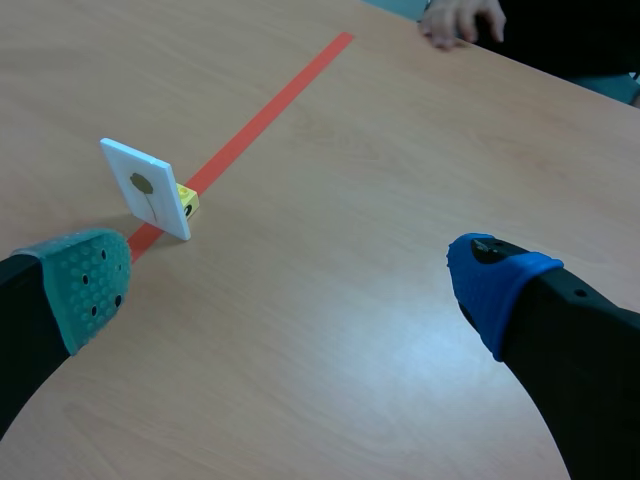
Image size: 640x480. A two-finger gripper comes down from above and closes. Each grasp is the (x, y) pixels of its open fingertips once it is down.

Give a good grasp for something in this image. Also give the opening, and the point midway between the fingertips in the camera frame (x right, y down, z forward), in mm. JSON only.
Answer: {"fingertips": [[87, 174], [201, 191]], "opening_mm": 89, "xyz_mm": [-141, -43, 301]}

